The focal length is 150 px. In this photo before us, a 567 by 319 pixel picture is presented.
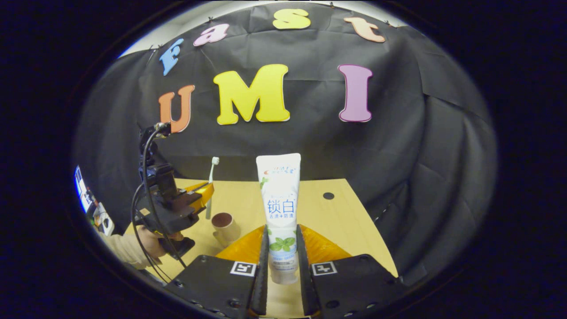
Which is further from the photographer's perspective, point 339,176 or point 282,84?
point 339,176

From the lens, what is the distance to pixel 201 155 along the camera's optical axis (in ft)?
2.31

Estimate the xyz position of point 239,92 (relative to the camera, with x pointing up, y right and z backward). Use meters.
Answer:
(0.411, -0.186, -0.545)

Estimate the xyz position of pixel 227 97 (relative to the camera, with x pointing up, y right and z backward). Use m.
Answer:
(0.400, -0.249, -0.558)

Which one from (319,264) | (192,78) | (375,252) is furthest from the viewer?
(192,78)

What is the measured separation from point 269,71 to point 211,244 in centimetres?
79.5

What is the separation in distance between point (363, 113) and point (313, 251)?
68.7cm

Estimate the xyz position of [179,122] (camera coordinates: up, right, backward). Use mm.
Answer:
(314, -553, -605)

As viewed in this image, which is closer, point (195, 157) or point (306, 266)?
point (306, 266)

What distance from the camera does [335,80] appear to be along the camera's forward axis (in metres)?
0.48

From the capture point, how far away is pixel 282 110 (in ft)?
1.90

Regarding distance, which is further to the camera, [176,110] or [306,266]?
[176,110]

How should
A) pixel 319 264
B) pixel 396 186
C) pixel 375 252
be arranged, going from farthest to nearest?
pixel 396 186 → pixel 375 252 → pixel 319 264

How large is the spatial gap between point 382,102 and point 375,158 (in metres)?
0.34

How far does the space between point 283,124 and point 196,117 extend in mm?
452

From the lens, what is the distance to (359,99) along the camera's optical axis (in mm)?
511

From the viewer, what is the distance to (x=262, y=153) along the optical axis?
685mm

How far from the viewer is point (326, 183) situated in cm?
71.4

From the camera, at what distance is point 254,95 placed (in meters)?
0.55

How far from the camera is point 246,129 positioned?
0.63 m

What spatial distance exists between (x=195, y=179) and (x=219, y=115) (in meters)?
0.45

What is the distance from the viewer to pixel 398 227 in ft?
2.27

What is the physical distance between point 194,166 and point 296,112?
63.5 cm
